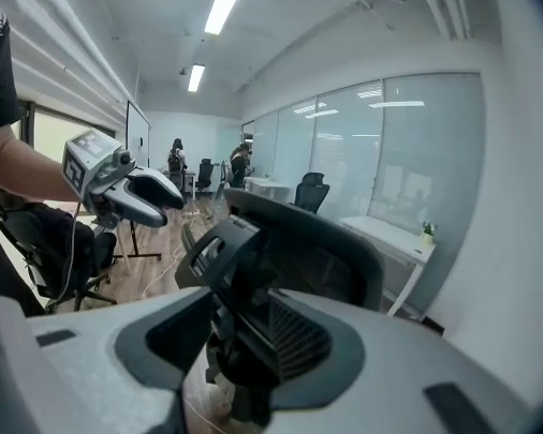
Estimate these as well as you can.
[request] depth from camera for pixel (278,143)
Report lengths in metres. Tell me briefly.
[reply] Approximately 3.14 meters.
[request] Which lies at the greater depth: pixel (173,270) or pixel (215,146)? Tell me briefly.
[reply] Probably pixel (215,146).
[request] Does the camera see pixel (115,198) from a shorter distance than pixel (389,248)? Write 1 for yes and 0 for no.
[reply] 1
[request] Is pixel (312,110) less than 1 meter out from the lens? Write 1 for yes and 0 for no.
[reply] 0
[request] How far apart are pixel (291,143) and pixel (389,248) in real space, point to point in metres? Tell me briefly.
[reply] Best guess: 2.39 meters.
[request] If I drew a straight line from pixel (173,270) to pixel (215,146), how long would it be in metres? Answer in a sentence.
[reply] It comes to 3.80 meters.
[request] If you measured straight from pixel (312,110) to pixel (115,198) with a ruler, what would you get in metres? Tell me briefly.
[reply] Looks like 2.89 meters.
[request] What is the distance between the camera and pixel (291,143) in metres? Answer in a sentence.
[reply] The camera is 2.85 meters from pixel (291,143).
